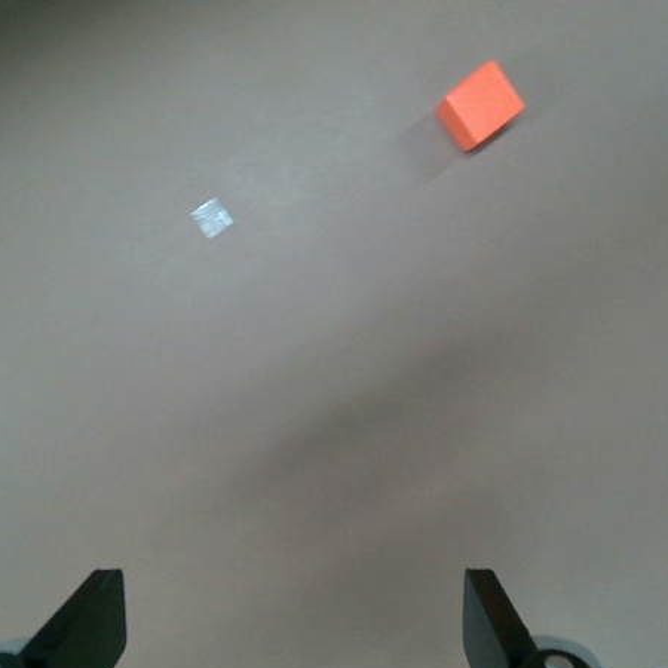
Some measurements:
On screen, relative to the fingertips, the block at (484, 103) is higher.
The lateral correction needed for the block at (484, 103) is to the right.
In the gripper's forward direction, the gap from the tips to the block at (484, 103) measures 34.2 cm.
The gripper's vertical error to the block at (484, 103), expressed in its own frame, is 25.2 cm up.
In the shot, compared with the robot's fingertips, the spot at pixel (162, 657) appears lower.
